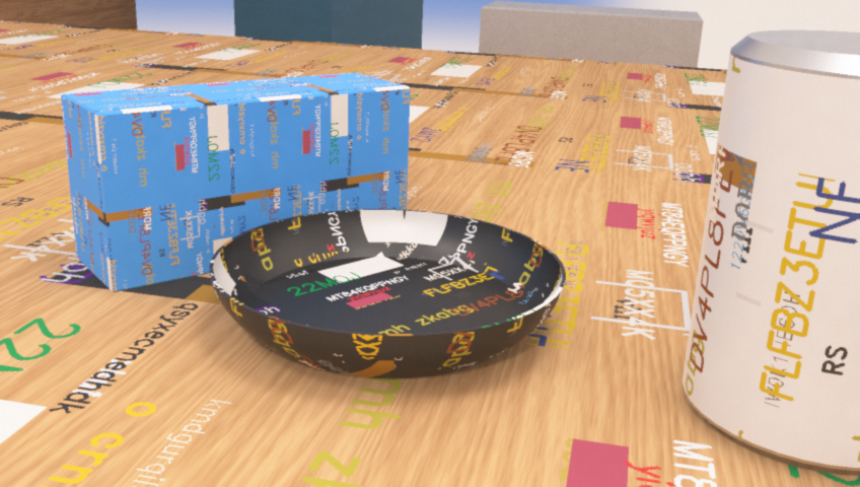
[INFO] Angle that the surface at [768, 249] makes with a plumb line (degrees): 0
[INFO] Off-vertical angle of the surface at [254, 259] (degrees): 33
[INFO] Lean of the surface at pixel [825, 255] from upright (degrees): 0
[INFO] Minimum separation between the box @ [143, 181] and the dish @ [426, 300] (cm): 1.3
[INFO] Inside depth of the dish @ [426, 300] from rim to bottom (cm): 1.7
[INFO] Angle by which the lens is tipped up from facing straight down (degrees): 71
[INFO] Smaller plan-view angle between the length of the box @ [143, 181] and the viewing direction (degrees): 52
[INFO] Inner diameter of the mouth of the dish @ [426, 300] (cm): 12.1
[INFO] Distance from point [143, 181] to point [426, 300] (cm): 11.4
